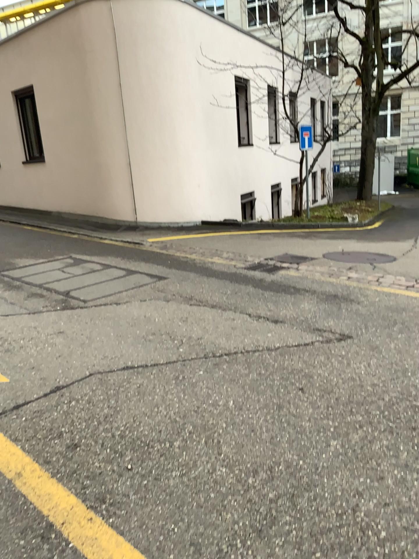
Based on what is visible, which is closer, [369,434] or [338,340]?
[369,434]

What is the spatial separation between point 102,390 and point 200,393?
0.64 m

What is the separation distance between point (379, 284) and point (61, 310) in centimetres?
331

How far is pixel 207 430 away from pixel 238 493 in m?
0.52

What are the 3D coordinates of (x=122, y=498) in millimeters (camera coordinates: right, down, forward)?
(-386, 1003, 2084)

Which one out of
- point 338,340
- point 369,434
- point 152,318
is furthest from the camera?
point 152,318

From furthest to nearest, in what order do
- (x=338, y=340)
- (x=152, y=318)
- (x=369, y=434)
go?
(x=152, y=318) → (x=338, y=340) → (x=369, y=434)

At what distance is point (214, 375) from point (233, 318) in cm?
107

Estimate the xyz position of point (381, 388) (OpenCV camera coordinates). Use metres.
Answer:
(1.09, 0.72, 2.93)

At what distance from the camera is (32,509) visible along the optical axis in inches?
79.8

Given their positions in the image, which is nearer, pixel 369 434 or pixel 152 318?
pixel 369 434

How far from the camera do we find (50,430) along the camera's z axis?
2.62 m

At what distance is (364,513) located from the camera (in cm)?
194

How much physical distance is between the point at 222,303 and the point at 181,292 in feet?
1.83

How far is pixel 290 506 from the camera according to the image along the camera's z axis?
1988 millimetres

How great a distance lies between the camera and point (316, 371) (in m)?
3.20

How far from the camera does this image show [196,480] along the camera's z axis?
2.17 m

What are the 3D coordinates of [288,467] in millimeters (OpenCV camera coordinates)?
(382, 931, 2238)

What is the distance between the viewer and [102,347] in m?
3.70

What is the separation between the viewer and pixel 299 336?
12.4 feet

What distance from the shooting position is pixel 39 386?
312 centimetres

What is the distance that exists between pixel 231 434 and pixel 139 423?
0.53 meters
